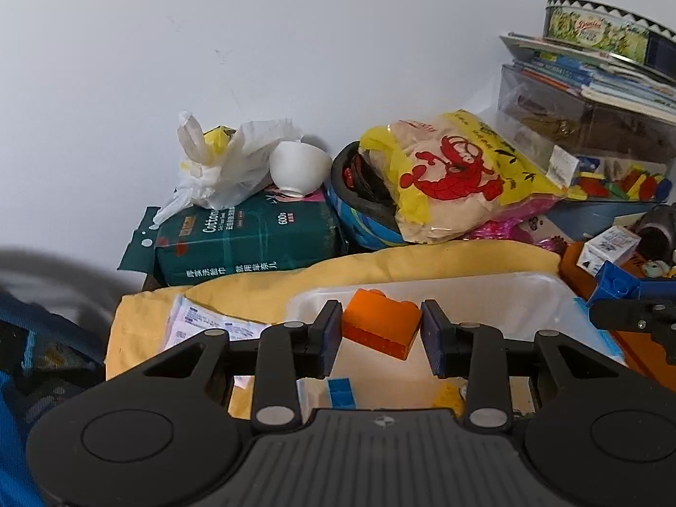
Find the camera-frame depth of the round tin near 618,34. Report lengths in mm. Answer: I'd say 348 millimetres.
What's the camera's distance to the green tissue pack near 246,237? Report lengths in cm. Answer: Around 46.4 centimetres.
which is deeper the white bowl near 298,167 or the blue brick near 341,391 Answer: The white bowl sits farther back.
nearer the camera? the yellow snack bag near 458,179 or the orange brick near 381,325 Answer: Looks like the orange brick.
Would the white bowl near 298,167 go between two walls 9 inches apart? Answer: Yes
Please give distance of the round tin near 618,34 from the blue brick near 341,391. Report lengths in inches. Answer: Best guess: 21.9 inches.
